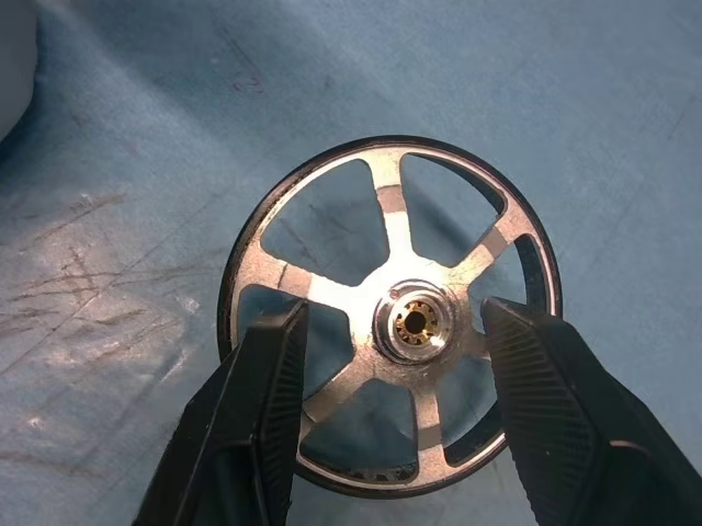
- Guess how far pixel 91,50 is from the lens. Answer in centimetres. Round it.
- ~13 centimetres.
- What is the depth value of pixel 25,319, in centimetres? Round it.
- ~10 centimetres.
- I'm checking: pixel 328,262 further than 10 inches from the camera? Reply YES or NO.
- NO.
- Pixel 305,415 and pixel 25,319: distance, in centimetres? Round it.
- ~7 centimetres.
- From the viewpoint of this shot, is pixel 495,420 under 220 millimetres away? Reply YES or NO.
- YES.
